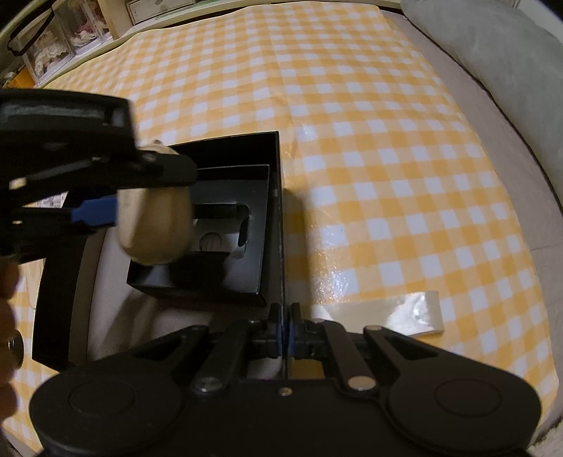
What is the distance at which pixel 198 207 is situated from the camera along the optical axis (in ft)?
0.61

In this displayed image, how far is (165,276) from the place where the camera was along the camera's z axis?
6.78 inches

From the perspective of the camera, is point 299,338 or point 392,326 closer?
point 299,338

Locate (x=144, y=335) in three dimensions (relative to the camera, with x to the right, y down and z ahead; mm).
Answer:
(-117, 76, 184)

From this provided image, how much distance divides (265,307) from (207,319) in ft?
0.15

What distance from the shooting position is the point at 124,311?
19.2 centimetres

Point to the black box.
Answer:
(277,196)

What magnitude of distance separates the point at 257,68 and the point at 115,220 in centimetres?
28.2

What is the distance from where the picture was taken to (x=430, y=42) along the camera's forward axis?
33.8cm

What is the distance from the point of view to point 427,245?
0.656 ft

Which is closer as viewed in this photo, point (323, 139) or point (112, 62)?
point (323, 139)

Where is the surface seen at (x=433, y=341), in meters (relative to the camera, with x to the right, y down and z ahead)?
(0.112, 0.075, 0.168)

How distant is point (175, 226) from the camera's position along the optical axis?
132 millimetres

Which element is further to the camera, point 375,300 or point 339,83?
point 339,83

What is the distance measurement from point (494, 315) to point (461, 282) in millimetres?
48

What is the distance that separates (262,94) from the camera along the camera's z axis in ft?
0.90

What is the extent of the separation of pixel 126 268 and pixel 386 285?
0.23 m

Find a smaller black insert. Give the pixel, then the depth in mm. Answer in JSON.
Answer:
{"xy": [257, 246], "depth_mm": 174}

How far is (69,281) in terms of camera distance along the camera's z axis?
0.558 ft
